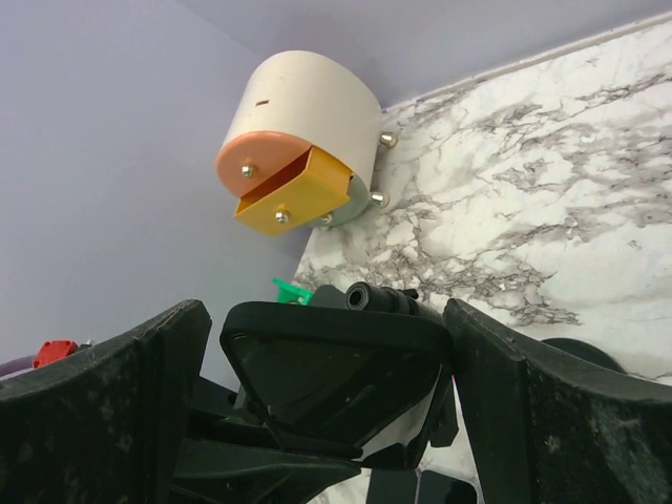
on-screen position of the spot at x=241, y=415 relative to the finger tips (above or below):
below
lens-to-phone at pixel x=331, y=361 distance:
0.130m
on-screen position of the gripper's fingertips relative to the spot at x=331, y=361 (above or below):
above
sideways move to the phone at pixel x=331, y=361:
right by 0.003m
